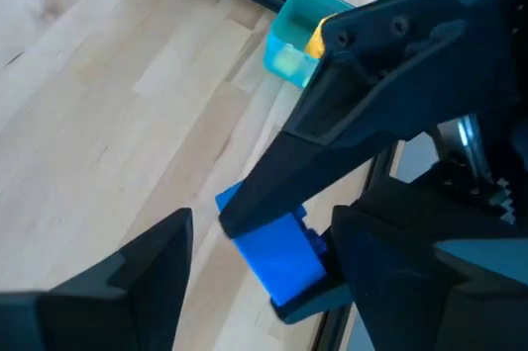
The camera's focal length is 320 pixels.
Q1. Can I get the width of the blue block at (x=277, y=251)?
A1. It's about 2.3 centimetres across.

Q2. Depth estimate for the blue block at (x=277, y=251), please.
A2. I'd say 9.7 centimetres.

